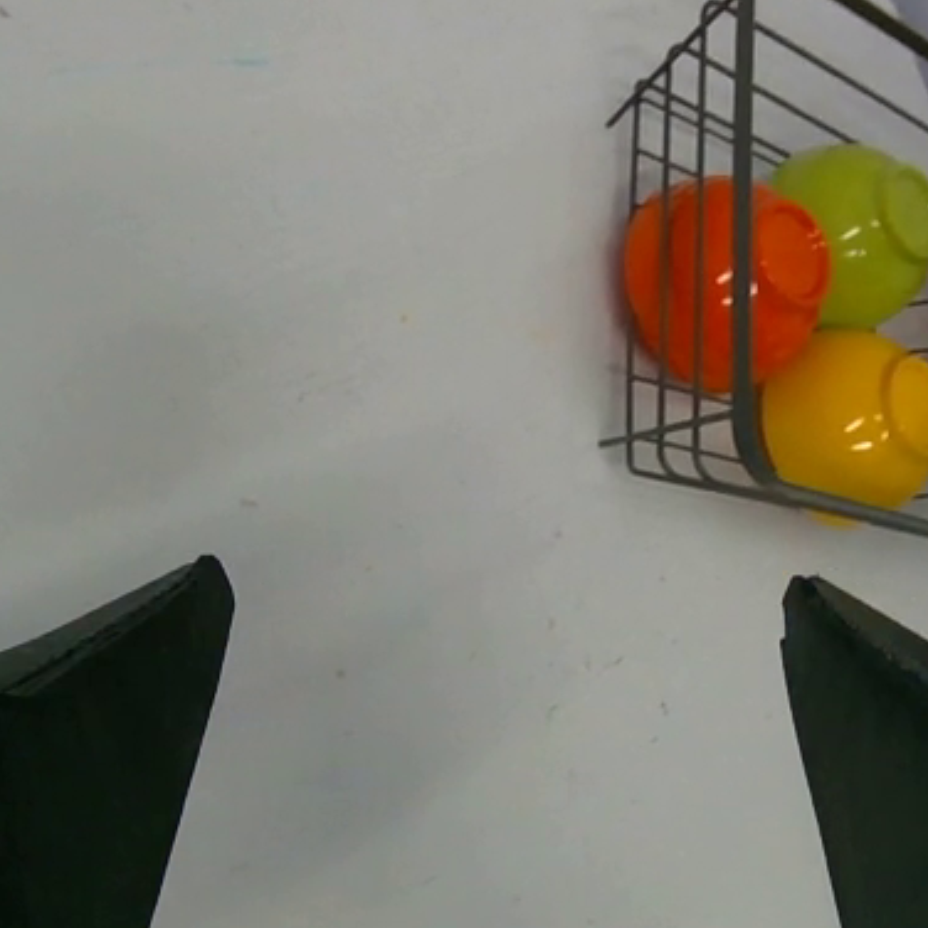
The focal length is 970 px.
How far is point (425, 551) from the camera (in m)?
0.411
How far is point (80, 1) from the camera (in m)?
0.363
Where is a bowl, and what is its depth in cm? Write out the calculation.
Position in the image: (872, 201)
Edges: (839, 147), (898, 312)
Span in pixels = √((898 − 839)² + (312 − 147)²) = 175 px
Real span ≈ 9.6 cm
Distance from the camera = focal length × real span ÷ span in pixels = 970 × 9.6 ÷ 175 = 53.2 cm
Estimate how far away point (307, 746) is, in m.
0.368
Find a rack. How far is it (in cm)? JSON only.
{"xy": [773, 77], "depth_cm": 60.6}
